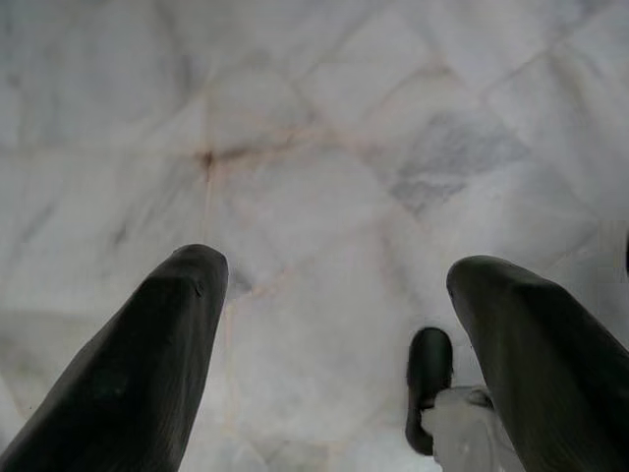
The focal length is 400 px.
Measured from the camera, the point at column 411, row 130 is 0.721m away.
Measured from the camera, the point at column 79, row 275 is 0.692m away.
The estimated depth of the point at column 276, row 368 from the camera is 0.645m.
Along the camera's viewing axis, the point at column 284, row 30 is 0.804m out.
The depth of the point at column 415, row 66 is 0.743m.
As far as I can tell, the point at column 355, row 280 is 0.672m from the camera.
